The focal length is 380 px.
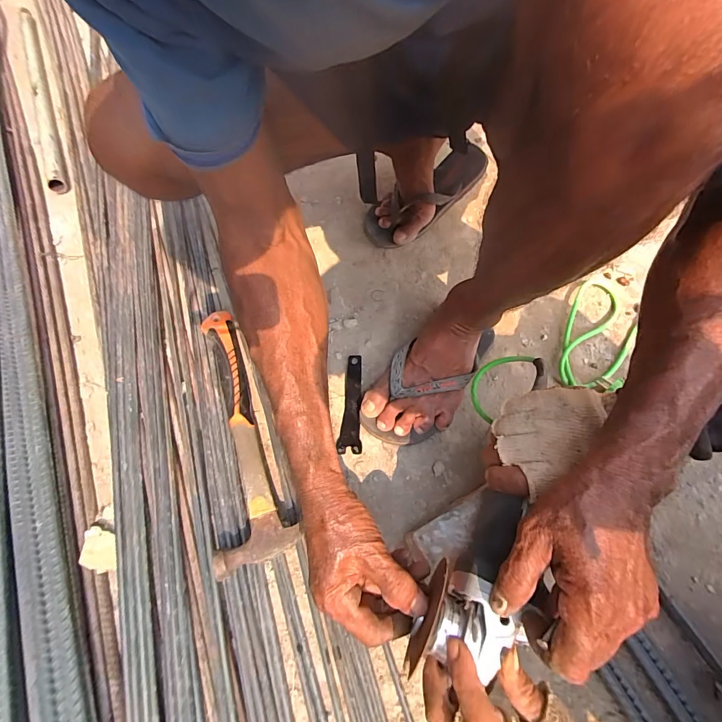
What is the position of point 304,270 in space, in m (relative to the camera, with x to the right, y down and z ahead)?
(-0.053, -0.085, 0.356)

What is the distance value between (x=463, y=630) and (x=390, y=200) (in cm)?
59.5

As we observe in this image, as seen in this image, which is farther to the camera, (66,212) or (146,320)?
(66,212)

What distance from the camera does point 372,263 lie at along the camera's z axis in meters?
0.65

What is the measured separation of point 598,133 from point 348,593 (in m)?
0.33

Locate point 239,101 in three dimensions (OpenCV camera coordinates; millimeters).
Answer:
(-78, -167, 247)

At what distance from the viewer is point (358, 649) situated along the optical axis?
1.285ft

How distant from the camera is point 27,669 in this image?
1.209 feet

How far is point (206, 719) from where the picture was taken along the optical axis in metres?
0.36

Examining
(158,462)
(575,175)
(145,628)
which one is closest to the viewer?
(575,175)

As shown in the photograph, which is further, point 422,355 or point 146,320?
point 146,320

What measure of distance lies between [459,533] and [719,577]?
331mm

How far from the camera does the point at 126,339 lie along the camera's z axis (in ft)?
1.81

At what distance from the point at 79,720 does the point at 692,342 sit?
0.58 meters

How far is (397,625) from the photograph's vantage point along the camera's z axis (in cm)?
30.9

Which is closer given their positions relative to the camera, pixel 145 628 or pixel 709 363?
pixel 709 363

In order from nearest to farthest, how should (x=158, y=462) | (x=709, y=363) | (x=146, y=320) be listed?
(x=709, y=363) < (x=158, y=462) < (x=146, y=320)

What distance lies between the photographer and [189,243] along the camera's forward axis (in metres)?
0.66

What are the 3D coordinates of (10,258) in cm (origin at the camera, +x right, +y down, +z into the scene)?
(-59.8, -17.5, 65.3)

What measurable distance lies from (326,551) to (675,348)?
28.9 centimetres

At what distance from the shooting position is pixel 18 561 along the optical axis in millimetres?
406

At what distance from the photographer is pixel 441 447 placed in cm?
49.2

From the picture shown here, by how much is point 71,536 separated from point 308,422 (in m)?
0.34
